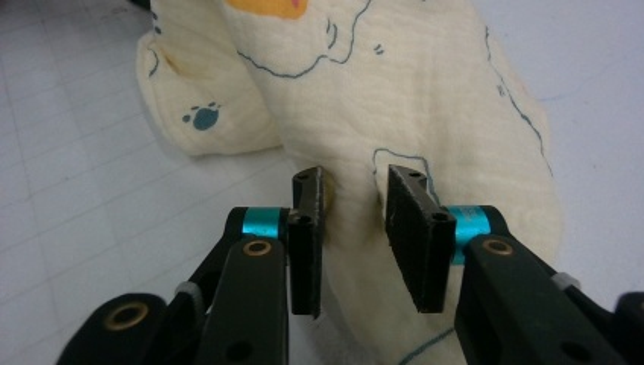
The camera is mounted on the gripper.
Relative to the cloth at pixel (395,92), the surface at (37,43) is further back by 3.3 centimeters.
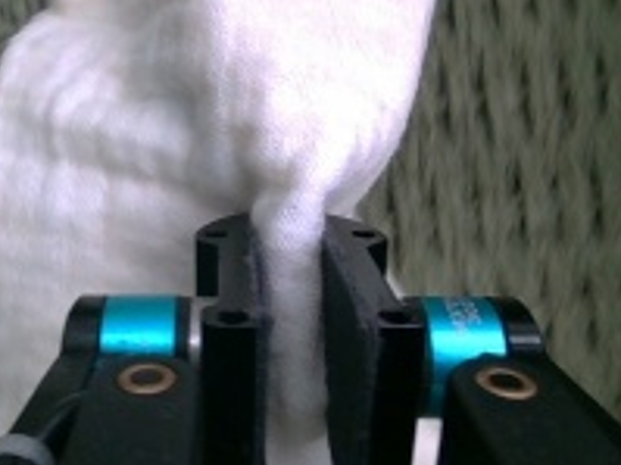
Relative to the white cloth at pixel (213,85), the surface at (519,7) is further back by 5.7 centimeters.
